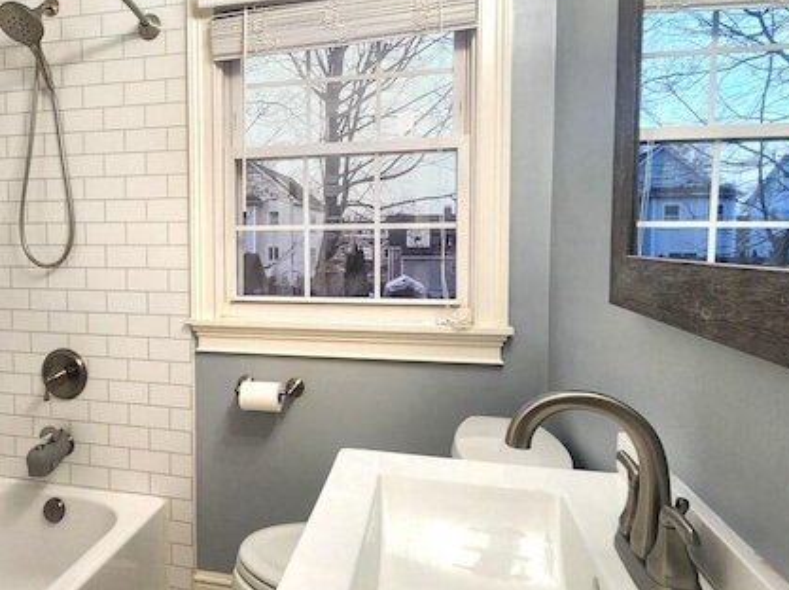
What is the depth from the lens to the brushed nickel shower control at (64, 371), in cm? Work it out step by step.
Edge pixels: (65, 347), (65, 400)
Physical size across the view: about 20.0 cm
Size in the image = 400 - 347 = 53 px
Focal length: about 440 px
Depth = focal length * physical size / size in the image = 440 * 20.0 / 53 = 166.0 cm
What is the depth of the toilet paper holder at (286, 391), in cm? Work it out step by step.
Edge pixels: (235, 385), (305, 387)
Physical size across the view: about 23.7 cm
Size in the image = sqrt((305 - 235)^2 + (387 - 385)^2) = 70 px
Depth = focal length * physical size / size in the image = 440 * 23.7 / 70 = 149.0 cm
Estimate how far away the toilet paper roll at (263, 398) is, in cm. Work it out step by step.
Edge pixels: (237, 396), (283, 396)
Physical size across the view: about 15.2 cm
Size in the image = 283 - 237 = 46 px
Depth = focal length * physical size / size in the image = 440 * 15.2 / 46 = 145.4 cm
